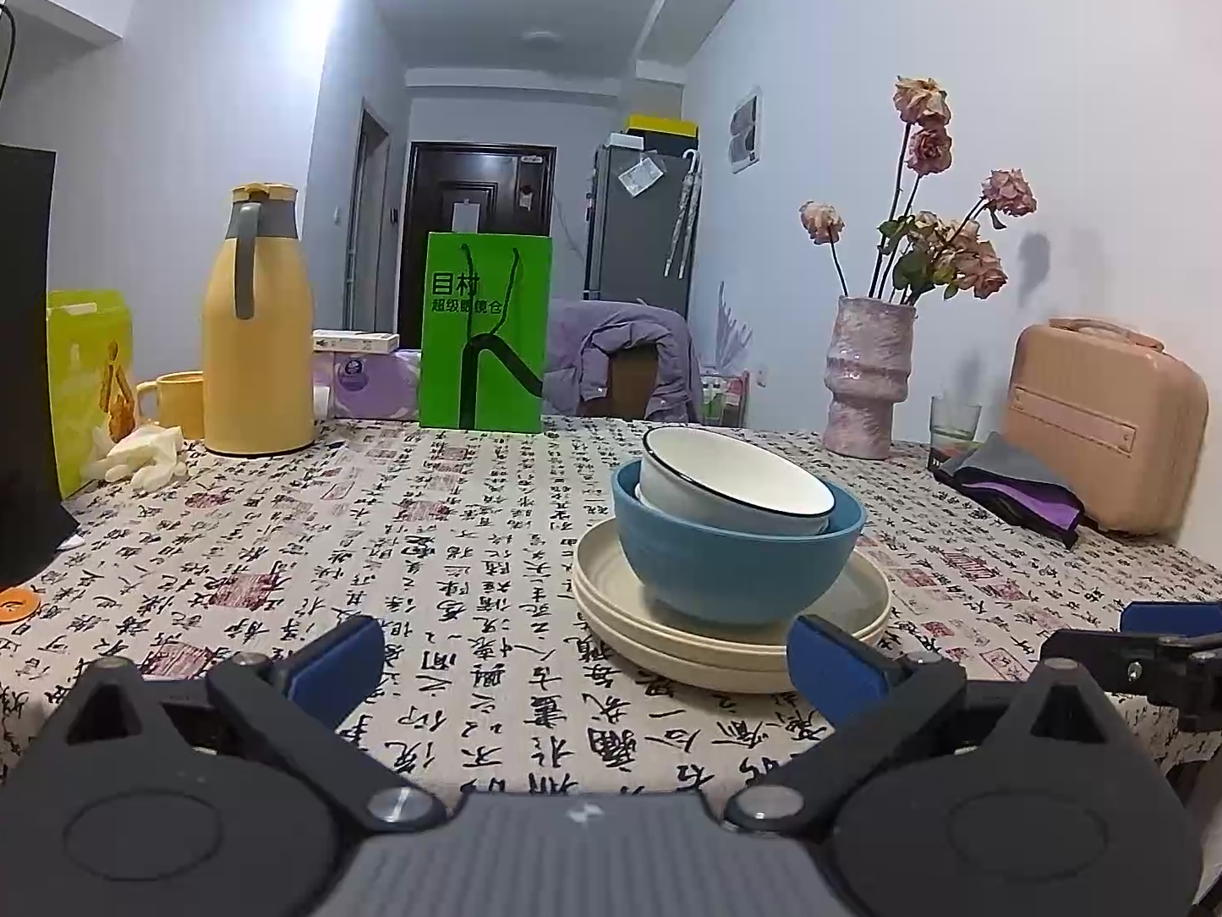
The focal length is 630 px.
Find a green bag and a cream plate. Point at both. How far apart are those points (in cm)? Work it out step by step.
Green bag: at (484, 315), depth ≈ 83.0 cm
Cream plate: at (855, 602), depth ≈ 37.0 cm
Difference in the image plane ≈ 42.1 cm
Depth difference = 83.0 − 37.0 = 46.0 cm
Straight-line distance = √(difference in the image plane² + depth difference²) = √(42.1² + 46.0²) = 62.4 cm
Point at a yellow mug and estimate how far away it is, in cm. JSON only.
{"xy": [178, 392], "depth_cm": 68.1}
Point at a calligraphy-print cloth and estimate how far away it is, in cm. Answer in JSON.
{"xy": [452, 537], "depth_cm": 49.1}
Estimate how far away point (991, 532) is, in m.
0.59
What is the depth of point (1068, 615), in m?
0.40
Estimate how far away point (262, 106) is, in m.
2.44
